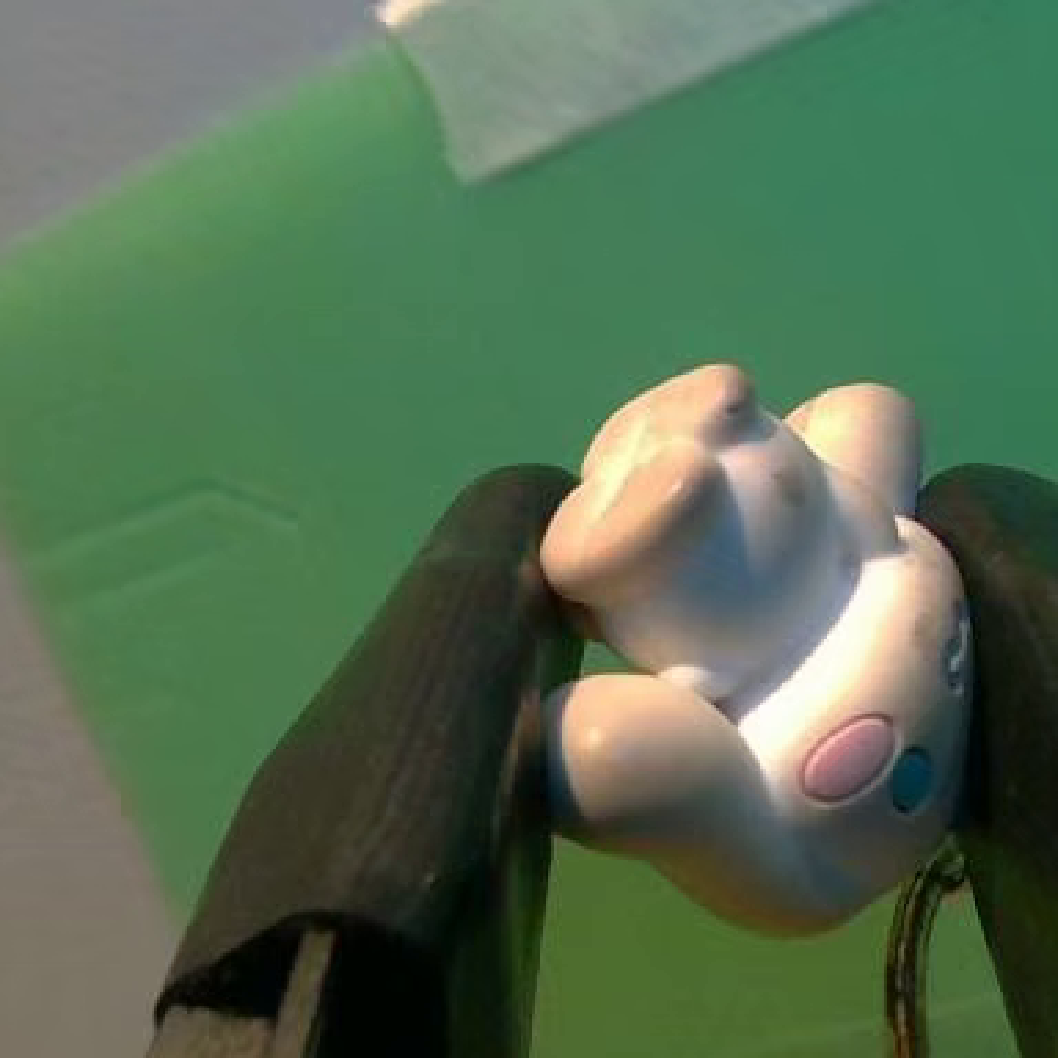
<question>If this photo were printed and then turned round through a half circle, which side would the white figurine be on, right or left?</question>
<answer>left</answer>
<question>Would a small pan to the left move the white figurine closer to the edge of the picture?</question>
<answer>yes</answer>
